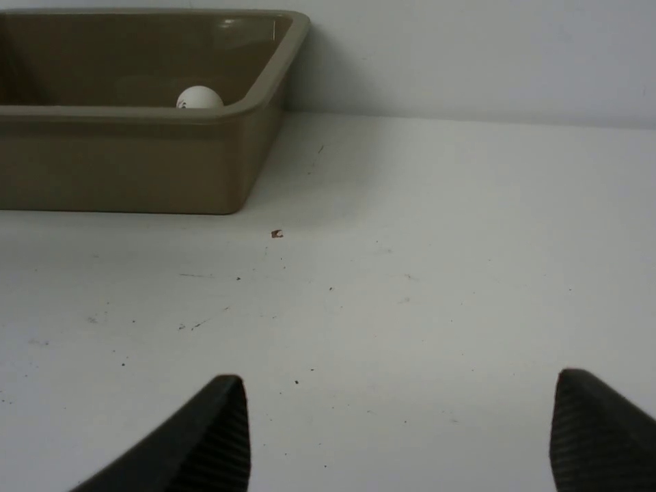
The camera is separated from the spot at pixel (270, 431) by two hundred ninety-four millimetres.
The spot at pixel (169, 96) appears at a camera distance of five hundred ninety-three millimetres.
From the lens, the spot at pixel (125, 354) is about three hundred forty-six millimetres away.
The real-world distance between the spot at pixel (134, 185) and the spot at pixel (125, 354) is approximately one hundred forty-one millimetres.
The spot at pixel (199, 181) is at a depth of four hundred twenty-nine millimetres.
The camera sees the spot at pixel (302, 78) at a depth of five hundred eighty-seven millimetres.
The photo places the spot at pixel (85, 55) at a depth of five hundred eighty-six millimetres.
